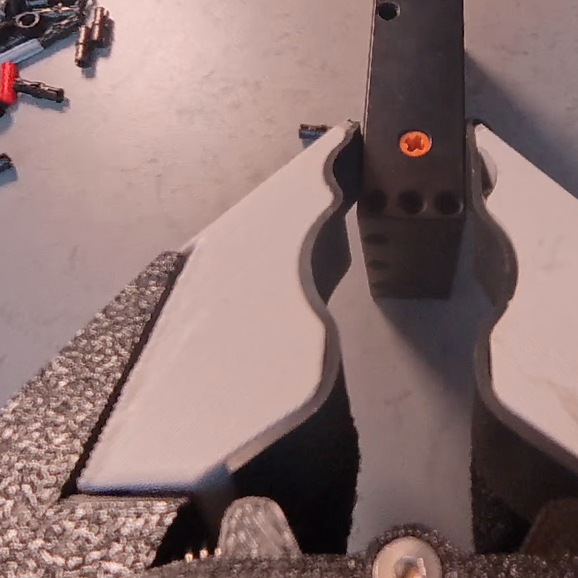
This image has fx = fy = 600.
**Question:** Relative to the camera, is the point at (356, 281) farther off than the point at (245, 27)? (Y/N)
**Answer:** N

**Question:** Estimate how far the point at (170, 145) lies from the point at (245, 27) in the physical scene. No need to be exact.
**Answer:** Straight line: 6 centimetres.

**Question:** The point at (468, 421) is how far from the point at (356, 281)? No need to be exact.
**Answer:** Just about 5 centimetres.

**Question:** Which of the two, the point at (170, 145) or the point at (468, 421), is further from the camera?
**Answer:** The point at (170, 145) is farther.

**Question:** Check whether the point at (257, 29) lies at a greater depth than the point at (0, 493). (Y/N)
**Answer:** Y

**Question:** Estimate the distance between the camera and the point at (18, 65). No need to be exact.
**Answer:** Looks like 23 centimetres.

